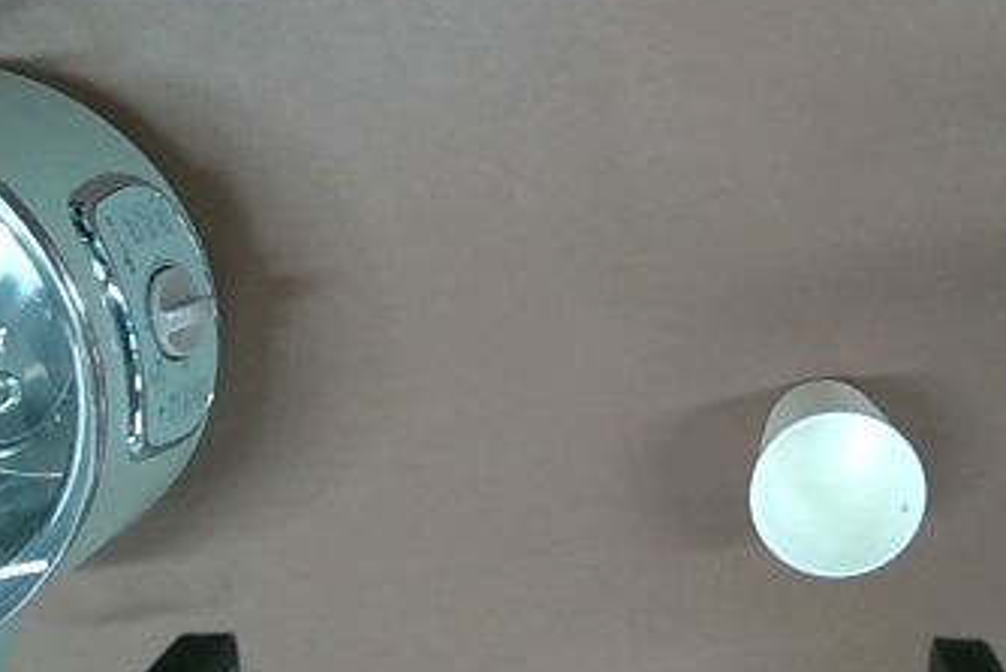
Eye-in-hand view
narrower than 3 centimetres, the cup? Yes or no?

no

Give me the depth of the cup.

about 51.9 centimetres

